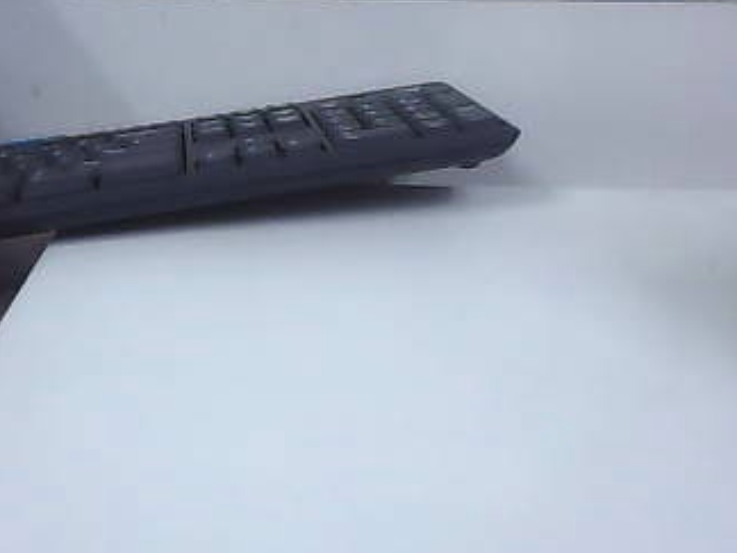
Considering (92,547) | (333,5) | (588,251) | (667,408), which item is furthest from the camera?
(333,5)

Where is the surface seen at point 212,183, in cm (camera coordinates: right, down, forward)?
(-6.6, -4.0, 43.7)

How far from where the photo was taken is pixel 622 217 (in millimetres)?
479

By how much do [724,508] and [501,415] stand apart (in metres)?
0.072

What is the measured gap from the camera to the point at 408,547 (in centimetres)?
27.8

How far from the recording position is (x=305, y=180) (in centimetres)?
44.5

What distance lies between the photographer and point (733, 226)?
47.2 centimetres

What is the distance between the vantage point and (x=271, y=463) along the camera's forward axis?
30.8 centimetres

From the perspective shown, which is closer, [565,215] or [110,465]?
[110,465]

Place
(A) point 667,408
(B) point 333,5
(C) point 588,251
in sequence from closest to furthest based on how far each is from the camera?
(A) point 667,408 < (C) point 588,251 < (B) point 333,5

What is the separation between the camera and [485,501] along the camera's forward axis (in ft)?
0.972

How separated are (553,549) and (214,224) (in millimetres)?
234

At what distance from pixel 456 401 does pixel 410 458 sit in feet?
0.115

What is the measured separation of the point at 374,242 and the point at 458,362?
0.332 feet

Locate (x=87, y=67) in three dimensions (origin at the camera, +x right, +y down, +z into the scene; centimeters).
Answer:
(-14.7, -10.9, 53.5)

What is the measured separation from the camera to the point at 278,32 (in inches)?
20.96

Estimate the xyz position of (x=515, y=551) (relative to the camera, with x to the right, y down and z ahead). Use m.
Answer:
(0.039, 0.074, 0.278)

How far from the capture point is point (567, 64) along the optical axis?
0.548 m

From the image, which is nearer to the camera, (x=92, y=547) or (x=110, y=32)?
(x=92, y=547)

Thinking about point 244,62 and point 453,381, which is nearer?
point 453,381

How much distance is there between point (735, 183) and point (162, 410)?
38.4 centimetres

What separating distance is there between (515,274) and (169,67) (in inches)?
8.93

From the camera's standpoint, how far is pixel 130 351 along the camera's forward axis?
0.361 metres
